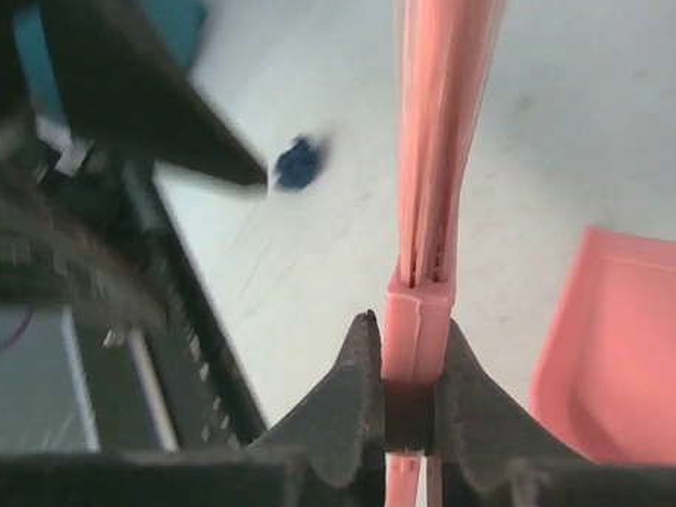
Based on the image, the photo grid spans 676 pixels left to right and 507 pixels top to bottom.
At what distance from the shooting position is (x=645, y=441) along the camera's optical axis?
279 mm

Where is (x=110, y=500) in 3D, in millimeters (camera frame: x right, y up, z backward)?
(-12, -13, -34)

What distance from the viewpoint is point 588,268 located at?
324 millimetres

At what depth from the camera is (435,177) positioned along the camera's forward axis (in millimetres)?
96

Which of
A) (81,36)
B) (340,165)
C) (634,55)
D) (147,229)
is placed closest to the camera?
(81,36)

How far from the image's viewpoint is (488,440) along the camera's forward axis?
7.8 centimetres

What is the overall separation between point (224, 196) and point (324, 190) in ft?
0.368

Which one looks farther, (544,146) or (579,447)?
(544,146)

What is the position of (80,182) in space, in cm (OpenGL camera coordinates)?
(-24.0, 6.6, -63.1)

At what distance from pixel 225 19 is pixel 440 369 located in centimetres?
62.0

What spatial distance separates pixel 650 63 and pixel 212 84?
0.414 metres

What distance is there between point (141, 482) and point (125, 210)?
627 millimetres

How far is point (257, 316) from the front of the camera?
0.472m

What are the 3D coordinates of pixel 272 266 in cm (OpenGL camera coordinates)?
(-4.7, -1.0, -48.2)

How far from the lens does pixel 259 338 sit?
0.463 m

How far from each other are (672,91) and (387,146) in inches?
7.56

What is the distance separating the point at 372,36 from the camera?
0.505m

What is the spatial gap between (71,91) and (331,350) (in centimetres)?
23.5

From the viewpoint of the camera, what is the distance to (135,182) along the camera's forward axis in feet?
2.104

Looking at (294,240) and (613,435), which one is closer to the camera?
(613,435)

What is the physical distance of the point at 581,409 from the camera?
0.991 ft

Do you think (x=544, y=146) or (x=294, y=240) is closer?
(x=544, y=146)

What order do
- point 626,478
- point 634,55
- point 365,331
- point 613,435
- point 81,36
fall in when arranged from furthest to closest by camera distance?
point 634,55, point 613,435, point 81,36, point 365,331, point 626,478
